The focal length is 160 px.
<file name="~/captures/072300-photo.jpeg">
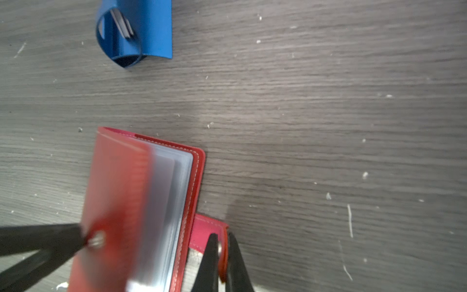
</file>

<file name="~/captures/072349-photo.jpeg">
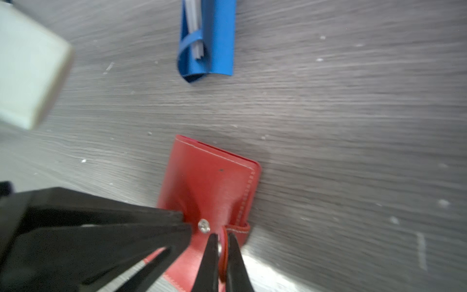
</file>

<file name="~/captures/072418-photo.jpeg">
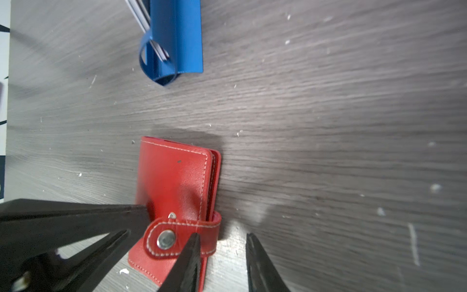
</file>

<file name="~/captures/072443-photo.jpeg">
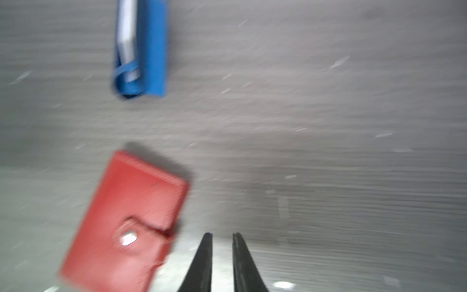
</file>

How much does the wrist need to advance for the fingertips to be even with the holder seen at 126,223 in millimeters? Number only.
34
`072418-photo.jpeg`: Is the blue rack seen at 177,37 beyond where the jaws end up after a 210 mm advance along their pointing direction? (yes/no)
no
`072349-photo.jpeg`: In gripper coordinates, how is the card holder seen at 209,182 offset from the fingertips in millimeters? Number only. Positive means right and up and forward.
-9, 15, 31
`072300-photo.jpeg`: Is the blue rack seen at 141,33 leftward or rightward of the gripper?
left
